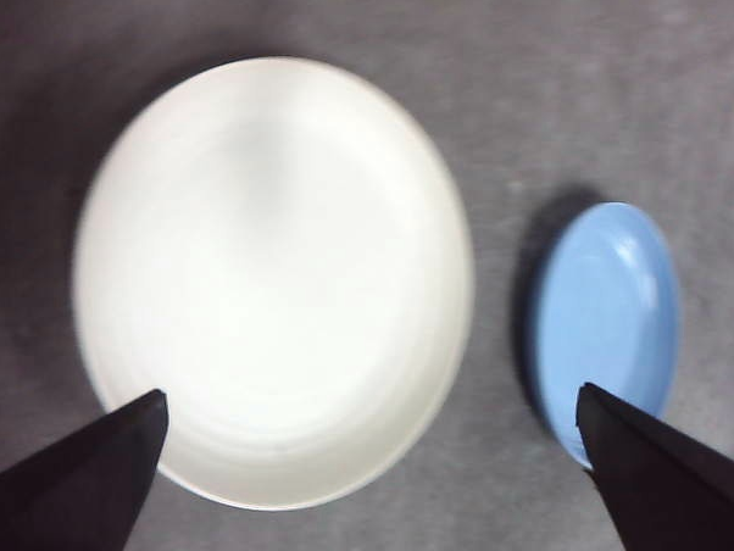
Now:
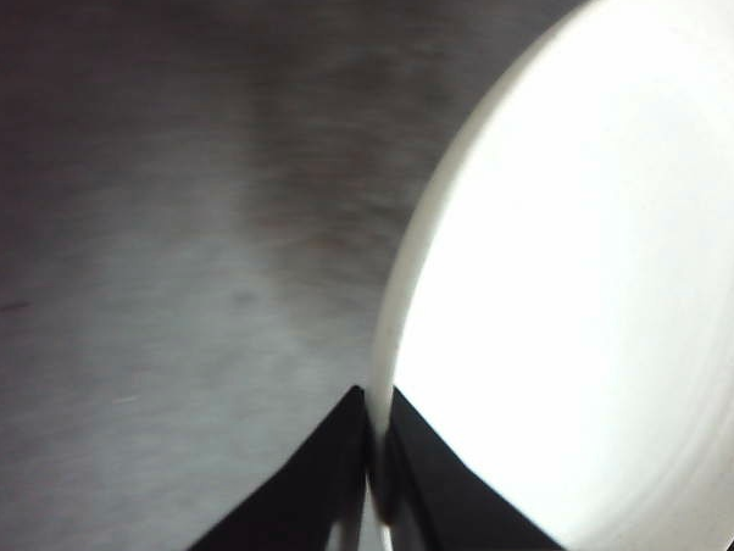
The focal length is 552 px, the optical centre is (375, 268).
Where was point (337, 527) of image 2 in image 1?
on the gripper
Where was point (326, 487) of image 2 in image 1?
on the gripper
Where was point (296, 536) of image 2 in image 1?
on the gripper
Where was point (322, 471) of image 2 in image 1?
on the gripper
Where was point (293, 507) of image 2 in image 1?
on the gripper
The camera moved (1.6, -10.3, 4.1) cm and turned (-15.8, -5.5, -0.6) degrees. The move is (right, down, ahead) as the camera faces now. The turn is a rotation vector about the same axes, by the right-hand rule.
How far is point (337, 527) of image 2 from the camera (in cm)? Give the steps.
Match in image 1: it moves with the camera, so can't triangulate
Depth ≈ 8.5 cm
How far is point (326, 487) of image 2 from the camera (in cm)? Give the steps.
Match in image 1: it moves with the camera, so can't triangulate
Depth ≈ 8.2 cm
